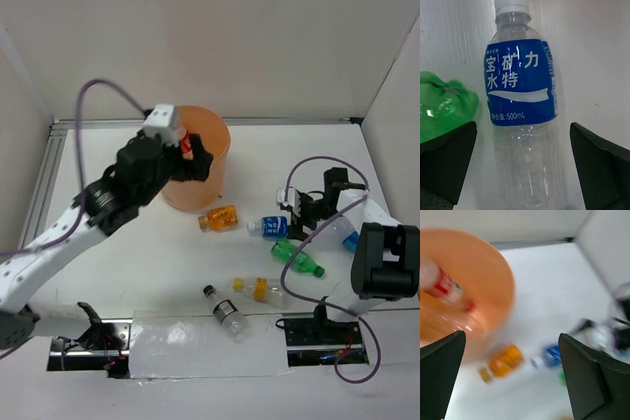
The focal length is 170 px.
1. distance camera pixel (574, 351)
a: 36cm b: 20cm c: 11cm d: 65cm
c
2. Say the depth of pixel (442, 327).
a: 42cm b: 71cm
a
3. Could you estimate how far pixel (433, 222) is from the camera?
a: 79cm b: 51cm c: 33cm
b
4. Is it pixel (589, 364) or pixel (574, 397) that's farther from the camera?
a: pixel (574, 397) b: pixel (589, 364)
a
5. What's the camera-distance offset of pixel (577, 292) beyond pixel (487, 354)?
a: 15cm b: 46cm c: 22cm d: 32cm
c
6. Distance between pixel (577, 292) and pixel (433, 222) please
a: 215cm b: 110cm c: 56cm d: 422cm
c
